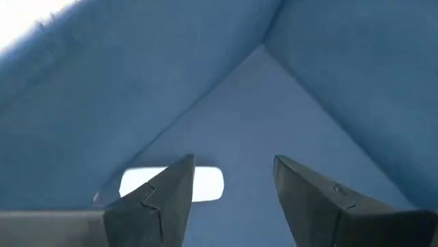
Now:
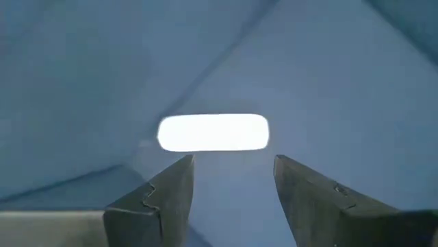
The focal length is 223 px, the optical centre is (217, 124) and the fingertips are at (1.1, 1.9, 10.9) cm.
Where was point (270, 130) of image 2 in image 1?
[224, 179]
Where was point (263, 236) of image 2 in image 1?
out of view
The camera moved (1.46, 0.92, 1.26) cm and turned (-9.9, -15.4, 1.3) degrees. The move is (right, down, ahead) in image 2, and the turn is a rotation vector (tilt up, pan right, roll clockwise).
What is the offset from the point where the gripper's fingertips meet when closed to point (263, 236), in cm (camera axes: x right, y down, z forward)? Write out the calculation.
In image 1: out of view, so can't triangulate
Estimated depth ~ 19.2 cm
Right of the camera = (x - centre x) * depth / focal length = (263 - 217) * 19.2 / 223 = 4.0 cm
Down from the camera = (y - centre y) * depth / focal length = (236 - 124) * 19.2 / 223 = 9.6 cm
Offset = (right, down, depth) - fingertips = (4.0, 9.6, 19.2) - (1.1, 1.9, 10.9) = (2.9, 7.7, 8.3) cm
If I closed now, would that point be between the fingertips? no
